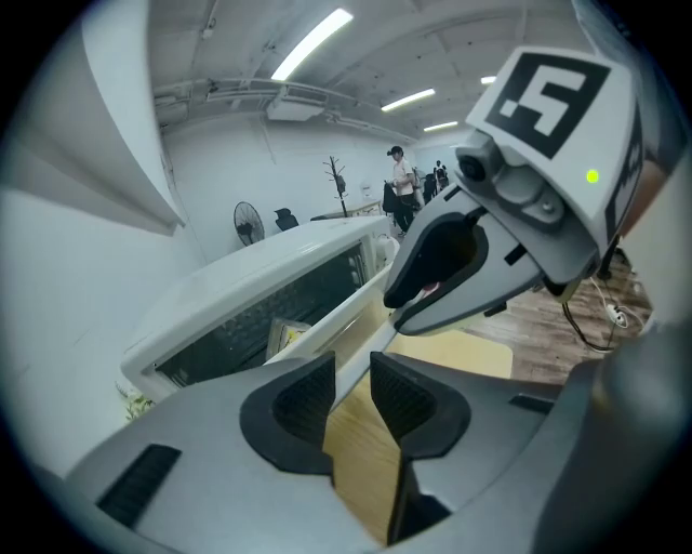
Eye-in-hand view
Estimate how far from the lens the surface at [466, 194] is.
About 92 mm.
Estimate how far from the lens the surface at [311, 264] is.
About 192 mm.
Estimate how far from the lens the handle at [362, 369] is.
About 109 mm.
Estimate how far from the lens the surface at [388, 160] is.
About 4574 mm.
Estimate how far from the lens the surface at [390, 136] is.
About 4434 mm.
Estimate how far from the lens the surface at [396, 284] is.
About 127 mm.
